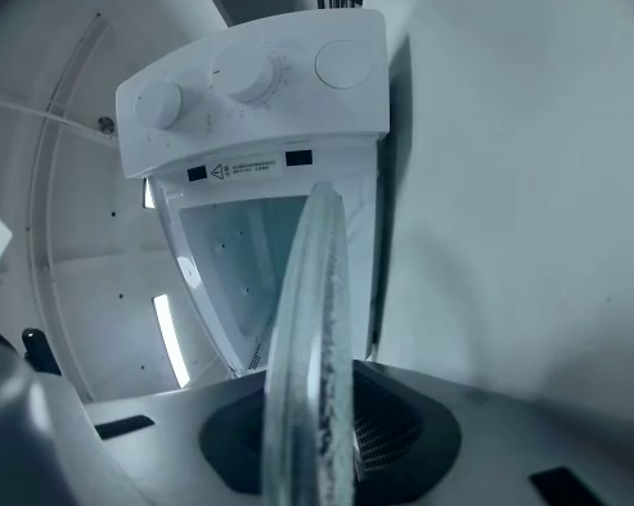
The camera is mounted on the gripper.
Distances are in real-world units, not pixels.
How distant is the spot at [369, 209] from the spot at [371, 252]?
1.6 inches
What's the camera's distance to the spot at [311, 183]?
6.4 inches
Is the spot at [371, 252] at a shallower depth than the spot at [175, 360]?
yes
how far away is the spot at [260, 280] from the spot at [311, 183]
12.9 inches
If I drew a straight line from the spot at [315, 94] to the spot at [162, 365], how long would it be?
125.9 inches
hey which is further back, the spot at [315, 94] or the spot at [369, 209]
the spot at [369, 209]
